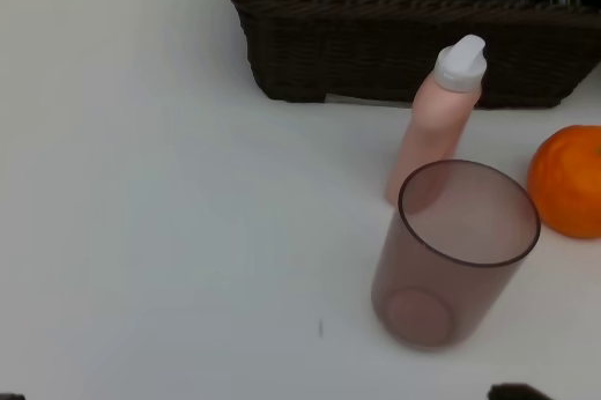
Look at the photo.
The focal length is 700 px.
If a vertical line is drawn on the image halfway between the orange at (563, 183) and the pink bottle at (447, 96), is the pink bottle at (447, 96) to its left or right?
left

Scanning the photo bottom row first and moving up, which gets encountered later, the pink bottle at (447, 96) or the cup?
the pink bottle

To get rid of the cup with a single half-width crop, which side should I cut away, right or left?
right

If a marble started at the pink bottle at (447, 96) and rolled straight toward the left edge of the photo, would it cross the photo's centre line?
yes

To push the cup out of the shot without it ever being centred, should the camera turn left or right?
left

